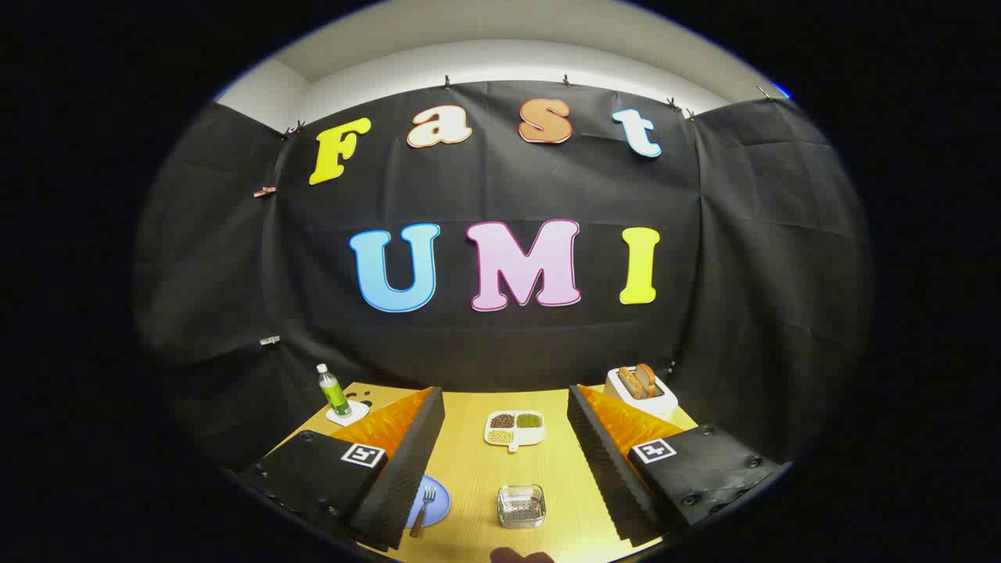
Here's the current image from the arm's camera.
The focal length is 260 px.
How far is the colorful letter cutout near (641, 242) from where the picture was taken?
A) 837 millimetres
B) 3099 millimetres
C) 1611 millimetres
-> A) 837 millimetres
